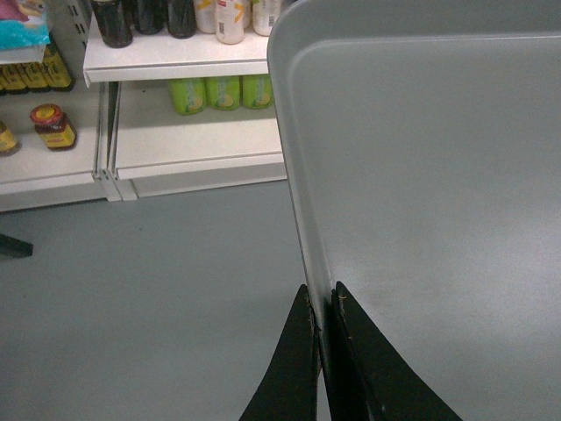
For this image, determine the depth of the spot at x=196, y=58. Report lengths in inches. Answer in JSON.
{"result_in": 31.4}
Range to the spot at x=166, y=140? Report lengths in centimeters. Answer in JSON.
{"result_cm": 99.9}
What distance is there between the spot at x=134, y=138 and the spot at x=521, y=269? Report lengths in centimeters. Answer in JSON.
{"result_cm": 104.4}
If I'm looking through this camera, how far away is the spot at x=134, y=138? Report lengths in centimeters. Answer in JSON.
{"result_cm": 99.4}
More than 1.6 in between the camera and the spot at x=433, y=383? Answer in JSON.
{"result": true}
